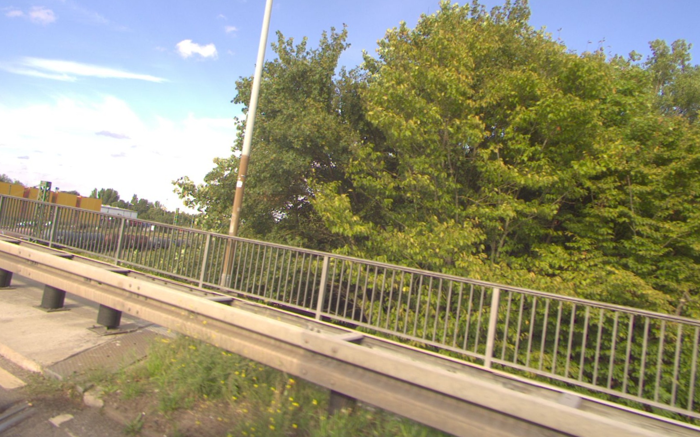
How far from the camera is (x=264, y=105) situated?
33.9ft

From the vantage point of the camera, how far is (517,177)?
25.4 feet

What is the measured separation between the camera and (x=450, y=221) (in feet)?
27.9

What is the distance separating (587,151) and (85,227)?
11.1 meters

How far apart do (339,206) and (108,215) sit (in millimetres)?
4778

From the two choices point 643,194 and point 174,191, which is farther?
point 174,191

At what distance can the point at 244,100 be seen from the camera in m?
10.1

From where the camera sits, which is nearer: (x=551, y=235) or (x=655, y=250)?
(x=655, y=250)

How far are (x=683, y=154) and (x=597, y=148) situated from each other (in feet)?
9.75

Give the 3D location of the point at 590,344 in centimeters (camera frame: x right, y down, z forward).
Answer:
(481, 243, 862)

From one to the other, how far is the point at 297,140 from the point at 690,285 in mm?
8391

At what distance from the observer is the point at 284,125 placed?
965cm

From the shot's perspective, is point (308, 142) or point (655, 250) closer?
point (308, 142)

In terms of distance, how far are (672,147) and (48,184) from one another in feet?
93.0

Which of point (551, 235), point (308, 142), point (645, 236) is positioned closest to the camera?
point (308, 142)

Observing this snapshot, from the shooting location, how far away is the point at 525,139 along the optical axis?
9.09 metres

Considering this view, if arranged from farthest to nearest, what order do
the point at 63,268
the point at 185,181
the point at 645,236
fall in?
1. the point at 185,181
2. the point at 645,236
3. the point at 63,268

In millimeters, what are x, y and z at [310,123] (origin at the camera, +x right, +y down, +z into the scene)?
(-753, -1749, 8468)

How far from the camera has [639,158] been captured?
30.7 feet

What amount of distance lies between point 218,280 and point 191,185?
7.38m

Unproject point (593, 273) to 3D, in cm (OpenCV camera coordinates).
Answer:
(500, 110, 891)

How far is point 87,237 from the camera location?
380 inches

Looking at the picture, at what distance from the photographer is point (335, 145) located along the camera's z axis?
33.7ft
